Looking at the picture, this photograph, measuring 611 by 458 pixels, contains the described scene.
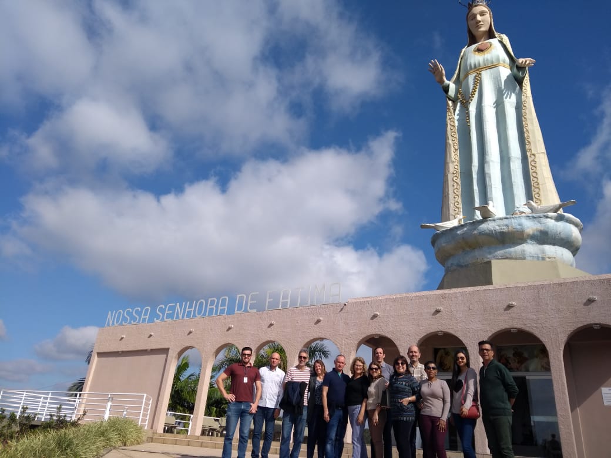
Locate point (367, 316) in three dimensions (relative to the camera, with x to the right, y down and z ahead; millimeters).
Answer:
(1710, 2423, 13953)

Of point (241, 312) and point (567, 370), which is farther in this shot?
point (241, 312)

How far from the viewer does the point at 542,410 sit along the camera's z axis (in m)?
12.2

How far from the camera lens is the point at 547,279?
1298 centimetres

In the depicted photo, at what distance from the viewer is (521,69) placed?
1761cm

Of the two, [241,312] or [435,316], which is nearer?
[435,316]

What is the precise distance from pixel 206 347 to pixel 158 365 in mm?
2444

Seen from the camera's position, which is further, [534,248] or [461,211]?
[461,211]

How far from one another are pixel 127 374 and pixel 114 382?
79 cm

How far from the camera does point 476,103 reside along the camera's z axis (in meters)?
18.2

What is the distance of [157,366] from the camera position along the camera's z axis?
17.9 meters

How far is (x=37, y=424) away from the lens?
14.7 m

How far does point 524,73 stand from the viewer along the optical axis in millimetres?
17562

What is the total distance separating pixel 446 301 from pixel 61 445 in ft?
29.6

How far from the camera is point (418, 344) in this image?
43.2 ft

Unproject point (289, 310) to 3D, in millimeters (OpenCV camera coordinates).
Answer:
(-476, 2488, 15469)

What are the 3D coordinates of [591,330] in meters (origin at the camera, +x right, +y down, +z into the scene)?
(6.80, 2.41, 12.01)

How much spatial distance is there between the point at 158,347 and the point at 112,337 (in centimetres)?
293

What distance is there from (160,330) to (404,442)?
44.6 feet

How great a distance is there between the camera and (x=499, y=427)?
5875 millimetres

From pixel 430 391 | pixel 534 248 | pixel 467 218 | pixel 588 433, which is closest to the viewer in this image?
pixel 430 391

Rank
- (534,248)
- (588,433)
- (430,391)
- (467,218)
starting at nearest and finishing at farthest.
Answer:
(430,391) → (588,433) → (534,248) → (467,218)

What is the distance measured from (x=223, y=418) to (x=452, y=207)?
41.8ft
